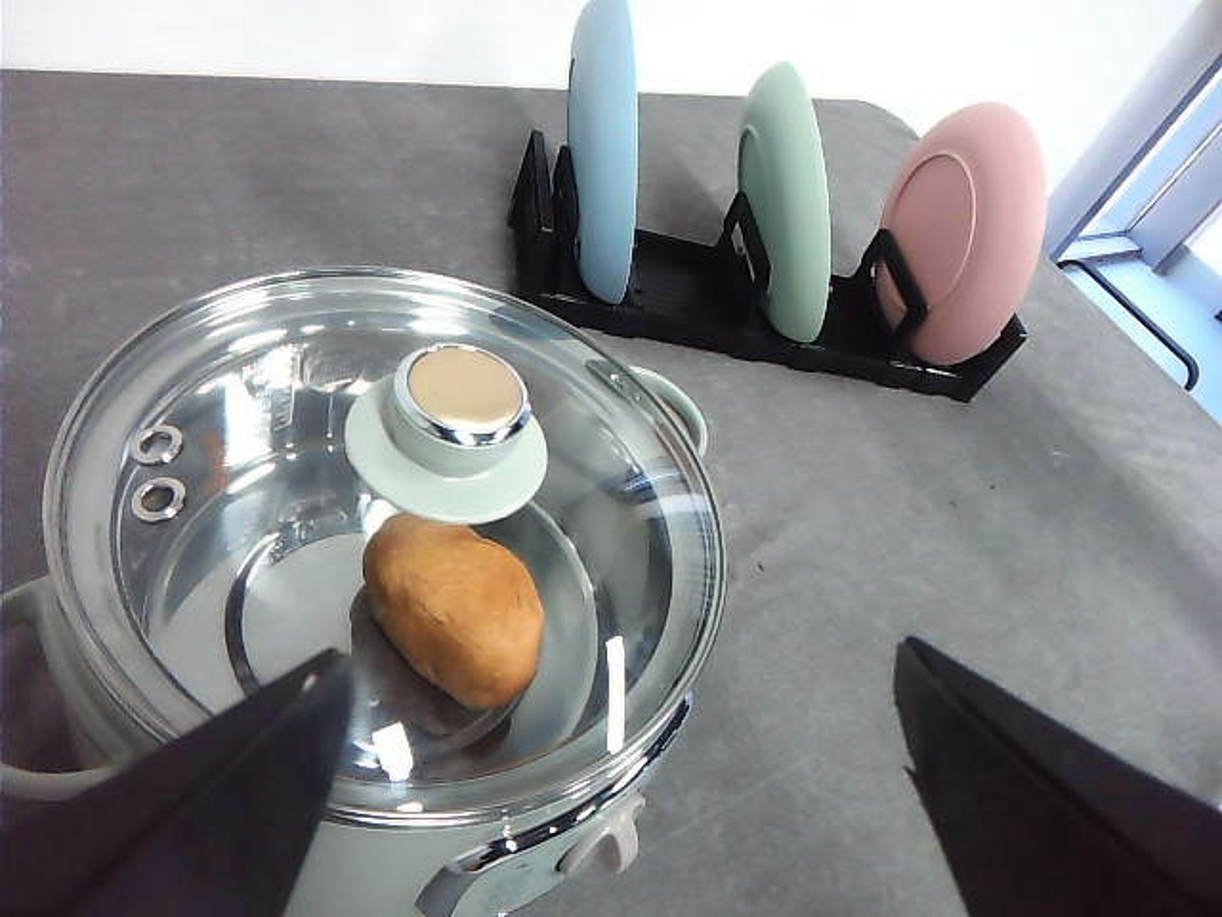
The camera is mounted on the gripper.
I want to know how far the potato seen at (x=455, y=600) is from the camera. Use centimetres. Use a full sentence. Seen from the camera, the potato seen at (x=455, y=600) lies at a depth of 34.7 cm.
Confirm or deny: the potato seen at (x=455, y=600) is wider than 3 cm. Yes
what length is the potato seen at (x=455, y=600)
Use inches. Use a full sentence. The estimate for the length of the potato seen at (x=455, y=600) is 3.4 in.
